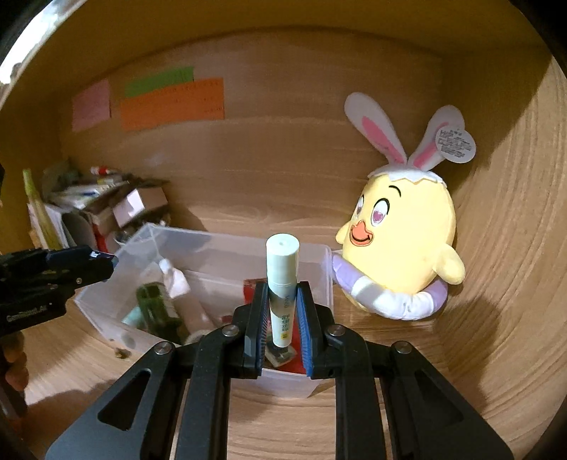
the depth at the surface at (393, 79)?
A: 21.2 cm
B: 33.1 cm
A: 21.2 cm

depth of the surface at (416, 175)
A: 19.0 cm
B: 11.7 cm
A: 19.0 cm

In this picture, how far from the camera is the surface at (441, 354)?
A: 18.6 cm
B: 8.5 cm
A: 18.6 cm

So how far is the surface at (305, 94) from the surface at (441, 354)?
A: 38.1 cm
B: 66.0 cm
A: 38.1 cm

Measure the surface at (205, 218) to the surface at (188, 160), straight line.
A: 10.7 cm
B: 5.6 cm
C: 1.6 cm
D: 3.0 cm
A: 10.7 cm

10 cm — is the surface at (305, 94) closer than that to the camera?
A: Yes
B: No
B: No

